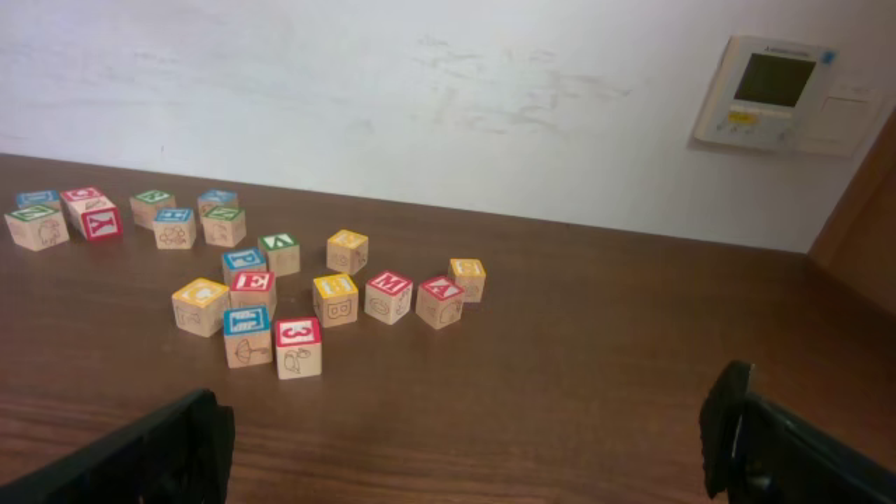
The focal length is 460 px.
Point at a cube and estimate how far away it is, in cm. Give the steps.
Location: (297, 333)
Opposite edges: (296, 320), (301, 377)
Apparent span = √((301 − 296)² + (377 − 320)²) = 57 px
Actual span ≈ 4.1 cm
Depth = focal length × actual span / apparent span = 460 × 4.1 / 57 = 33.1 cm
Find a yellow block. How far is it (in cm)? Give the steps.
Location: (333, 286)
Opposite edges: (316, 289), (352, 282)
Apparent span = √((352 − 316)² + (289 − 282)²) = 37 px
Actual span ≈ 3.0 cm
Depth = focal length × actual span / apparent span = 460 × 3.0 / 37 = 37.3 cm
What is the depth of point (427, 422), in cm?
30.9
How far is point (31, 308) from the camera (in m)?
0.350
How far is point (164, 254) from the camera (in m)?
0.440
